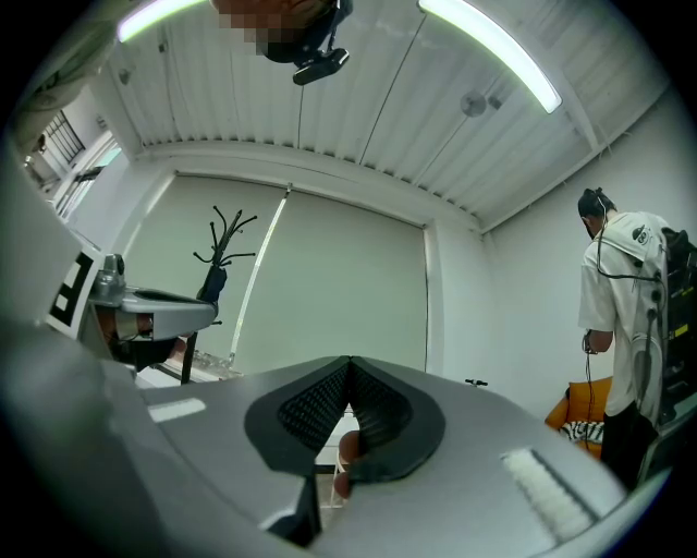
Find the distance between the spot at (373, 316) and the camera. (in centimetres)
141.9 centimetres.
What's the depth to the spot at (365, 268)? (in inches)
61.3 inches.
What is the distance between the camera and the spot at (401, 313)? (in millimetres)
1499 millimetres from the camera.
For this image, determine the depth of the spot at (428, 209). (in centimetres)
178.2 centimetres or so.
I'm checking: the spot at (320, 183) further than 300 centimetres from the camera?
No
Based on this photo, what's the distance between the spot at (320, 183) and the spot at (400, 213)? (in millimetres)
It comes to 971 millimetres.
